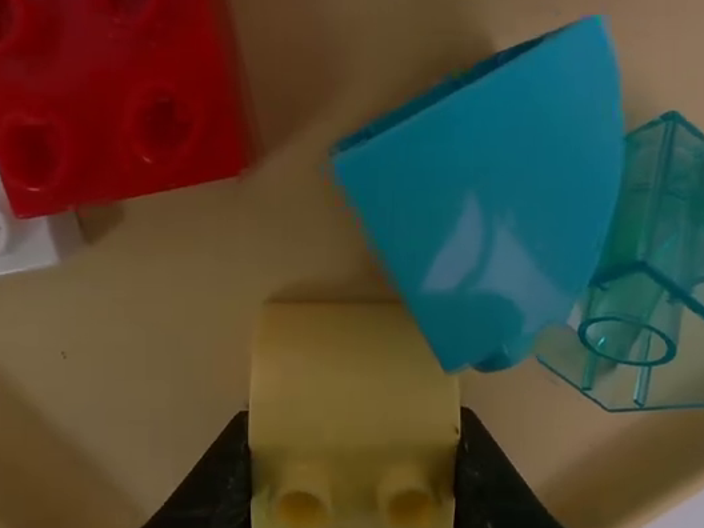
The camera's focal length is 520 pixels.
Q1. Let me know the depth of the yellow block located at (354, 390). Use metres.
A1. 0.079 metres

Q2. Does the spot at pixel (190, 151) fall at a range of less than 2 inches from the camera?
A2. no

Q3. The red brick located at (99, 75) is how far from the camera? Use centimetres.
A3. 6.4 centimetres

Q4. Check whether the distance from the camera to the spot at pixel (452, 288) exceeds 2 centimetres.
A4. yes

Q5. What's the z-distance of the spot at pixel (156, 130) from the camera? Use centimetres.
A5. 6.7 centimetres

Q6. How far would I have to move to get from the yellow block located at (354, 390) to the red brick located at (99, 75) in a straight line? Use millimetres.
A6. 56 millimetres

